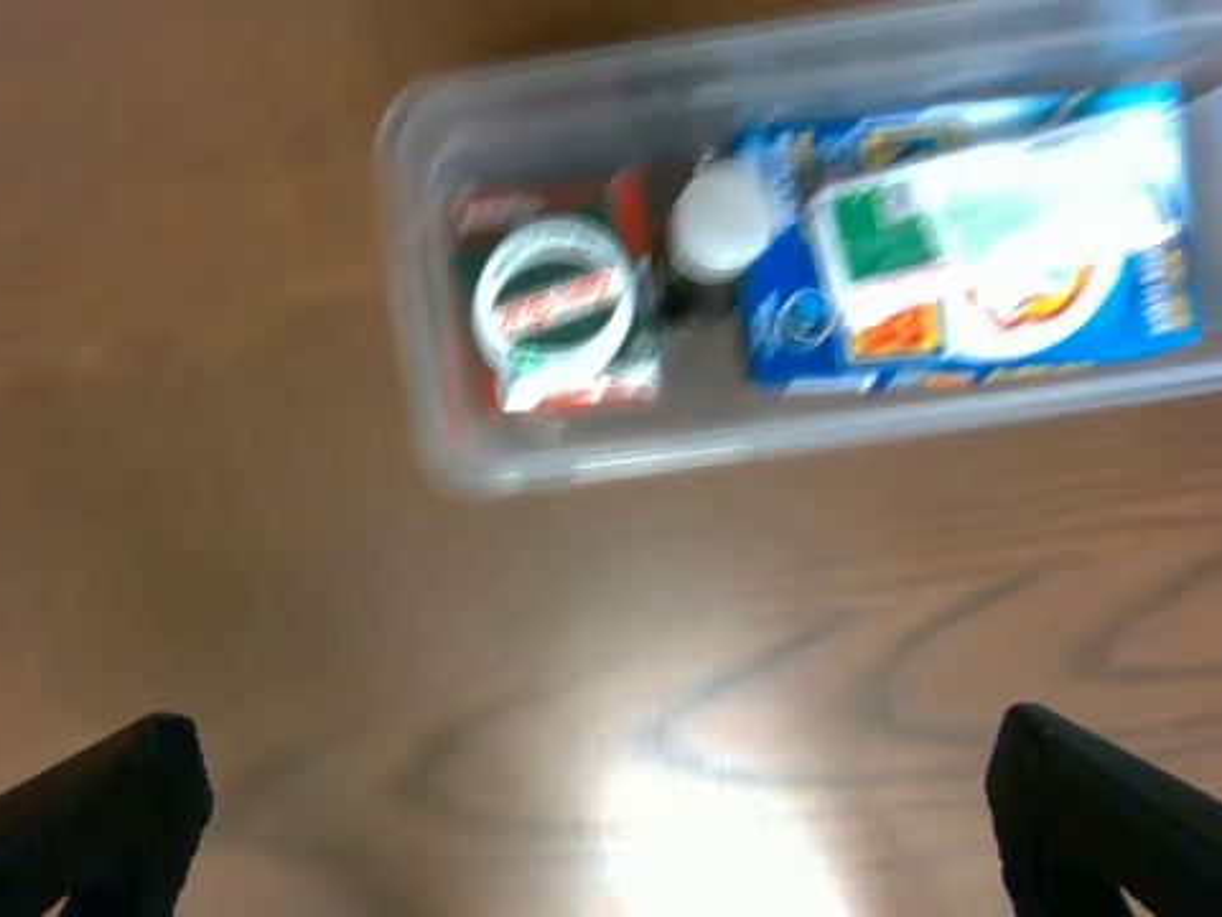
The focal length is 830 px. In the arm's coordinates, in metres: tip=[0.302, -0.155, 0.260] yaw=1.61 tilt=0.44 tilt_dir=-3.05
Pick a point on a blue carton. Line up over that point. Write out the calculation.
Blue carton: pixel (973, 263)
Where the gripper would land: (589, 530)
Offset right in the picture ≈ 0.136 m
Offset up in the picture ≈ 0.104 m
Picture right, in the arm's axes = (cos(yaw), sin(yaw)) = (cos(1.61), sin(1.61)) = (-0.039, 0.999)
Picture up, in the arm's axes = (-sin(yaw), cos(yaw)) = (-0.999, -0.039)
Move = offset right × picture right + offset up × picture up = 0.136 × (-0.039, 0.999) + 0.104 × (-0.999, -0.039) = (-0.109, 0.132) m
Target = tip + move = (0.302, -0.155) + (-0.109, 0.132) = (0.193, -0.023) m
Distance to move = √((-0.109)² + 0.132²) = 0.171 m
Lined up to begin with (within 0.02 m)? 0.171 ≥ 0.02, so no
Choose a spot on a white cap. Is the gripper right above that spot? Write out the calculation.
White cap: pixel (719, 227)
Where the gripper would land: (589, 530)
Offset right in the picture ≈ 0.038 m
Offset up in the picture ≈ 0.101 m
Picture right, in the arm's axes = (cos(yaw), sin(yaw)) = (cos(1.61), sin(1.61)) = (-0.039, 0.999)
Picture up, in the arm's axes = (-sin(yaw), cos(yaw)) = (-0.999, -0.039)
Move = offset right × picture right + offset up × picture up = 0.038 × (-0.039, 0.999) + 0.101 × (-0.999, -0.039) = (-0.102, 0.034) m
Target = tip + move = (0.302, -0.155) + (-0.102, 0.034) = (0.200, -0.121) m
Distance to move = √((-0.102)² + 0.034²) = 0.108 m
Lined up (within 0.02 m)? 0.108 ≥ 0.02, so no
